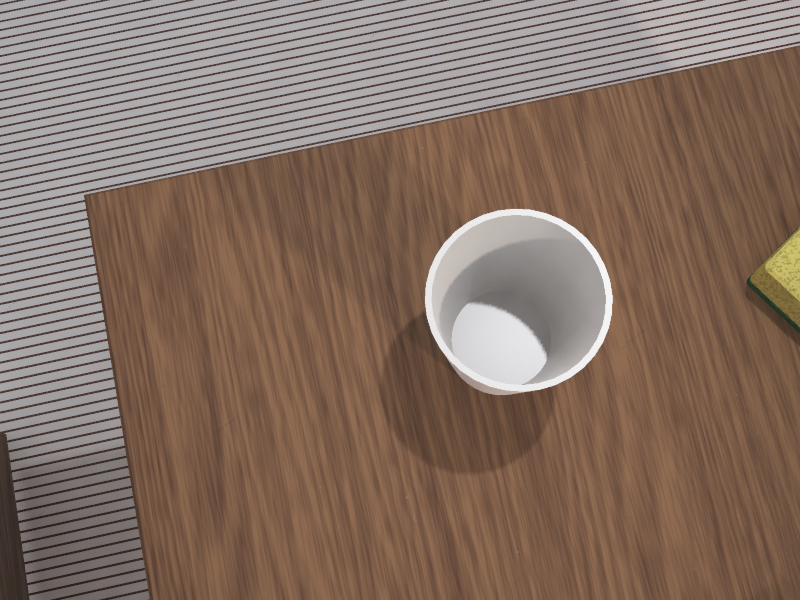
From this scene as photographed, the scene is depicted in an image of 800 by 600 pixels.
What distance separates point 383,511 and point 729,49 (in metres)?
1.089

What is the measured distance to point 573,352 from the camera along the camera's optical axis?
55.4cm

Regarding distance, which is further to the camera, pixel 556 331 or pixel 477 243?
pixel 556 331

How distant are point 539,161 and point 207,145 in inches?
35.20

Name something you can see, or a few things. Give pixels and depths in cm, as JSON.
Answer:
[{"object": "cup", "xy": [518, 301], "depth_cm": 62.5}]

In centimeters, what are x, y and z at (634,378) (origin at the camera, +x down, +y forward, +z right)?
(4.3, 61.9, 12.9)

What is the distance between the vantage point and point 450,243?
527 millimetres

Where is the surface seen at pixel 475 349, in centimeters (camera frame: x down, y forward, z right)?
(2.7, 62.0, 4.2)

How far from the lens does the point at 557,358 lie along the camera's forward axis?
0.589m

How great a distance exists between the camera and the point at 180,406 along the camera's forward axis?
2.028 feet

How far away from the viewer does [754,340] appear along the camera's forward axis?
624mm

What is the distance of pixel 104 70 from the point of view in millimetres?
1493

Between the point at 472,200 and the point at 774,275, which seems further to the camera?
the point at 472,200

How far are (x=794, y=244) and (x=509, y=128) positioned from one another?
171 mm

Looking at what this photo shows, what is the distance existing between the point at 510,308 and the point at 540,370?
38mm

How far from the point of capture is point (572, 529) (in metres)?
0.602

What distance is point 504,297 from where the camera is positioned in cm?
62.6
